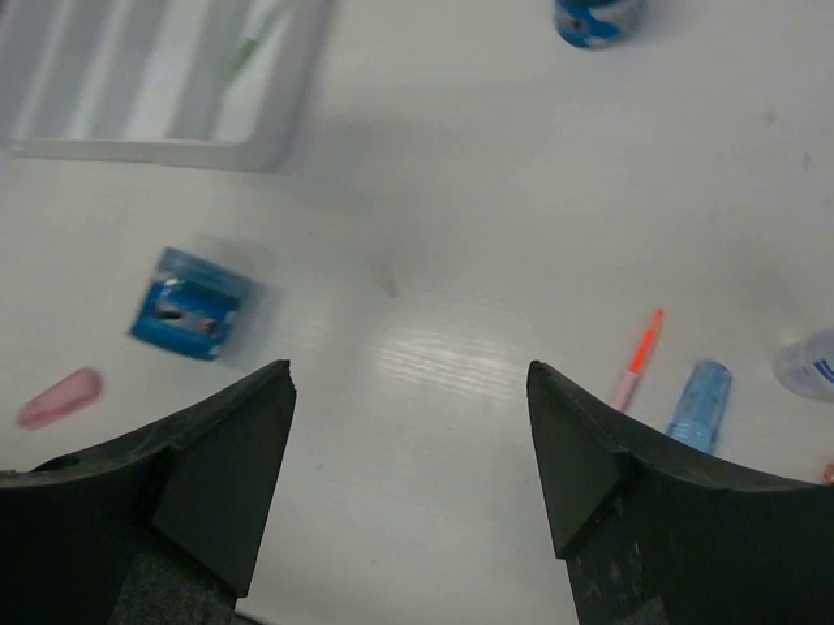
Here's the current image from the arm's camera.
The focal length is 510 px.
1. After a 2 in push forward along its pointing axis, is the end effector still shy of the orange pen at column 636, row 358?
yes
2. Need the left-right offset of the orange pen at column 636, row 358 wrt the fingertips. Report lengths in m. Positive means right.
0.13
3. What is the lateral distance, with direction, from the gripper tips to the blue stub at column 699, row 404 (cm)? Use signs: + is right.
16
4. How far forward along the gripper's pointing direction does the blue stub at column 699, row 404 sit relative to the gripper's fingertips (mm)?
66
